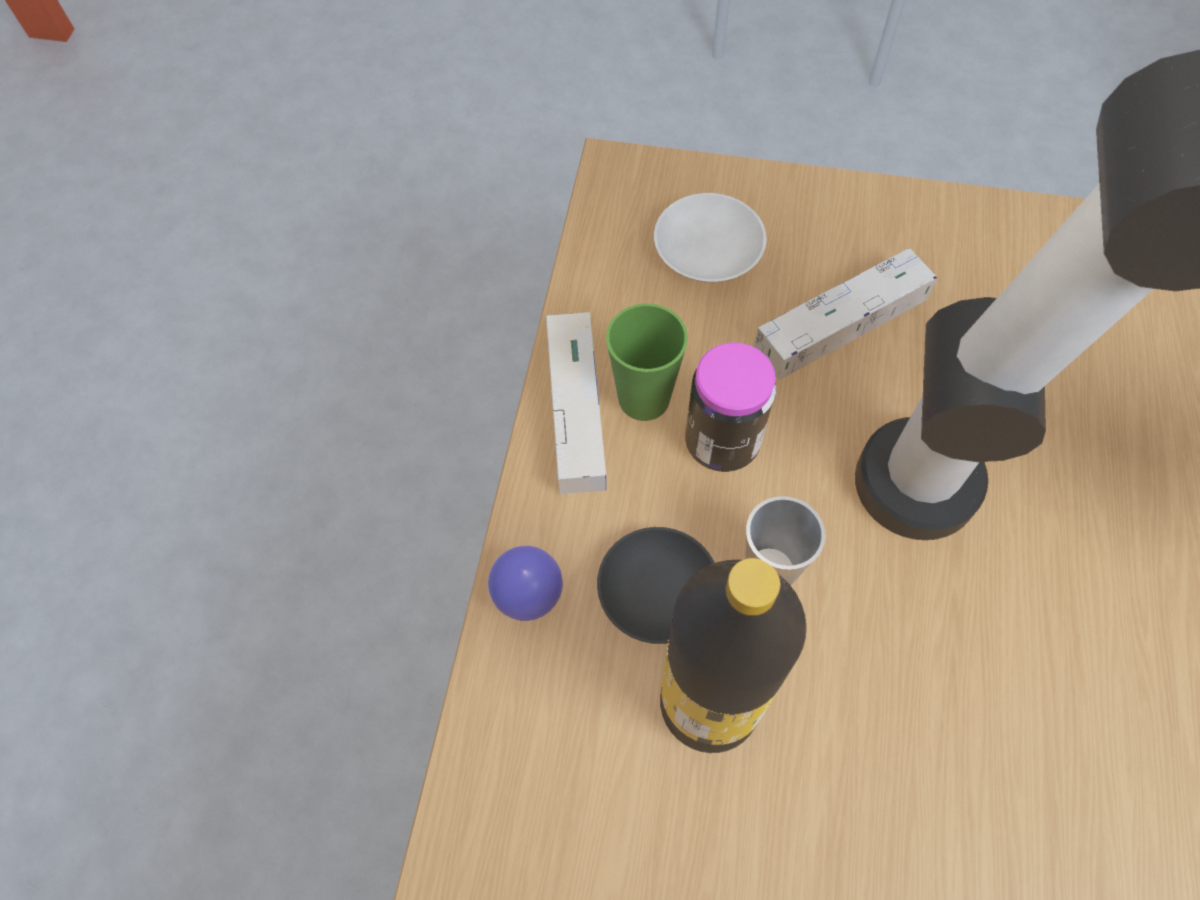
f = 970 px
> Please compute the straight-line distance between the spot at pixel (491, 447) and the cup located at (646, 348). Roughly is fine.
Just about 96 cm.
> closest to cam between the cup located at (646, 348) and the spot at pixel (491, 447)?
The cup located at (646, 348).
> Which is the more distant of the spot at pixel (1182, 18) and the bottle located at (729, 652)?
The spot at pixel (1182, 18) sits farther back.
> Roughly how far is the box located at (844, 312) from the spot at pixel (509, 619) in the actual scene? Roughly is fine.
Estimated: 45 cm.
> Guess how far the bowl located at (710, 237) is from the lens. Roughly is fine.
Approximately 107 cm.
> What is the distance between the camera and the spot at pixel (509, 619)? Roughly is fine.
That's 88 cm.
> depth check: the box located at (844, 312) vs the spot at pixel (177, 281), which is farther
The spot at pixel (177, 281).
